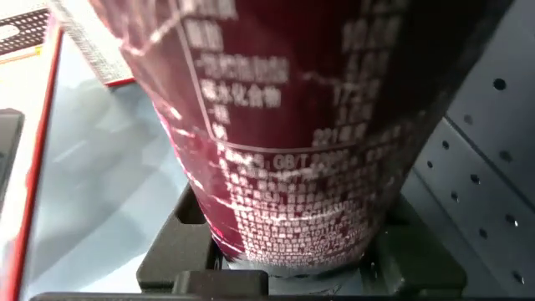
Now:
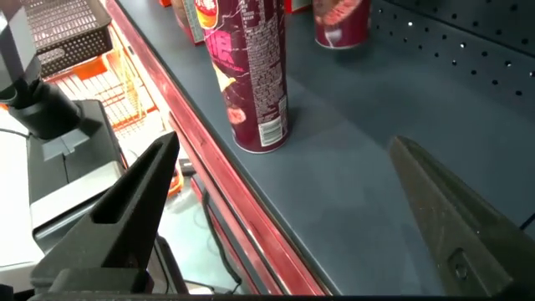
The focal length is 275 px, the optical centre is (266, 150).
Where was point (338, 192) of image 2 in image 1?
out of view
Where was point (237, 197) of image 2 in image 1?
out of view
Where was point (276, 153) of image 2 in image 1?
out of view
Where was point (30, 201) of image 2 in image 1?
out of view
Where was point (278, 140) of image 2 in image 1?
out of view
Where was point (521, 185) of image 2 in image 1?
out of view
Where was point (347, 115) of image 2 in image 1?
out of view
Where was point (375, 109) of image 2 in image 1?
out of view
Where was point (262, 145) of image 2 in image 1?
out of view
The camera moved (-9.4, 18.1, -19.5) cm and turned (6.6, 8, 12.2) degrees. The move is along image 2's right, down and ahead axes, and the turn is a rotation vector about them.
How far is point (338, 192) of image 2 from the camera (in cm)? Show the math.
Match in image 1: out of view, so can't triangulate
Depth by eye ≈ 26.5 cm
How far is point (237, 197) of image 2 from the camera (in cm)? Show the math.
Match in image 1: out of view, so can't triangulate
Depth by eye ≈ 31.1 cm
